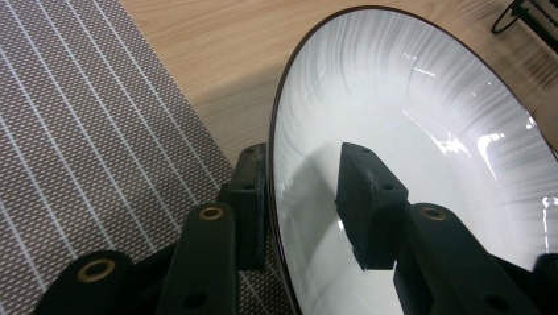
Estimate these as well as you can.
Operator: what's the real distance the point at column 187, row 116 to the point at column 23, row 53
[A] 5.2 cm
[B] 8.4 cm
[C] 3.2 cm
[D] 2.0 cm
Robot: B
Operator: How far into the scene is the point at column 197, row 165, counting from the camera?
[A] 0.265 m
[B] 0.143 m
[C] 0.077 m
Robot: B
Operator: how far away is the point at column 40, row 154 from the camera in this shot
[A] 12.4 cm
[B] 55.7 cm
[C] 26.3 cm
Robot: A
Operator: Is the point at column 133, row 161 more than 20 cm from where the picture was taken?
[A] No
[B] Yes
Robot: A
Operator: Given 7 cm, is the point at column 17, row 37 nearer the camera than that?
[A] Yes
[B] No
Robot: B
